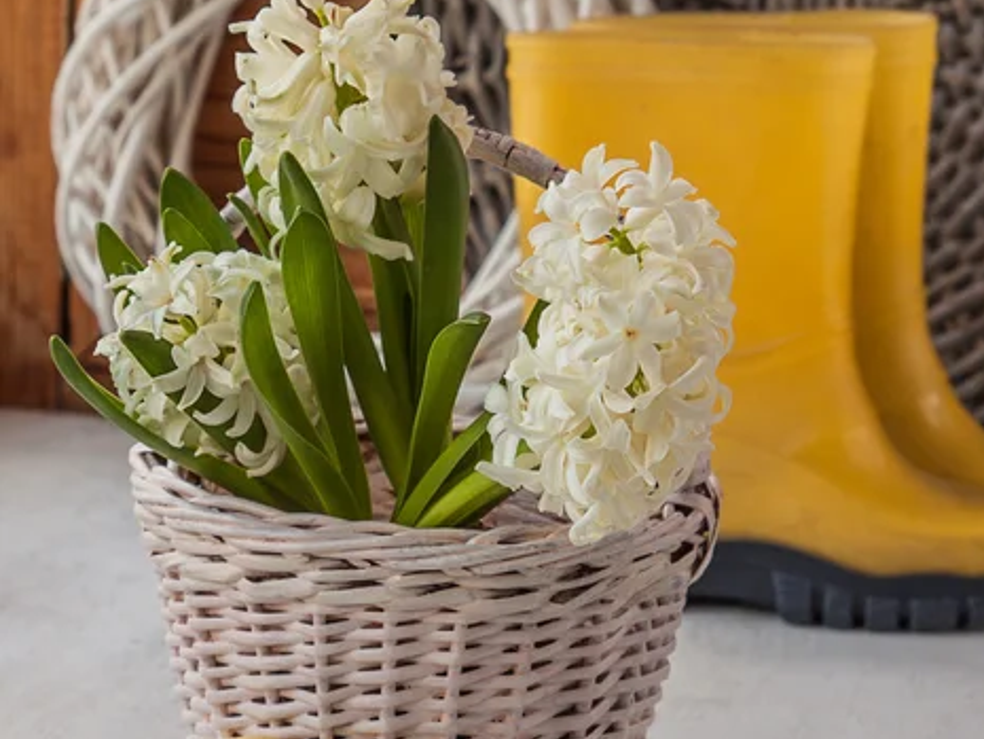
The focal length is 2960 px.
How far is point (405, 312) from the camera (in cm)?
94.8
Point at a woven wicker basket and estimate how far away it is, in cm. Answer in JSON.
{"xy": [436, 661], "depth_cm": 90.7}
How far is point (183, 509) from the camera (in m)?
0.917
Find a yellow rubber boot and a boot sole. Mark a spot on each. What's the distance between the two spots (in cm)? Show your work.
Yellow rubber boot: pixel (798, 333), depth ≈ 133.9 cm
Boot sole: pixel (885, 596), depth ≈ 132.4 cm
Difference across the image ≈ 12.4 cm
Depth difference = 133.9 − 132.4 = 1.5 cm
Distance = √(difference across the image² + depth difference²) = √(12.4² + 1.5²) = 12.5 cm
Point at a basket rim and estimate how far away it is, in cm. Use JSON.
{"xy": [394, 532], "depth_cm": 89.7}
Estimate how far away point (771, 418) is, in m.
1.345
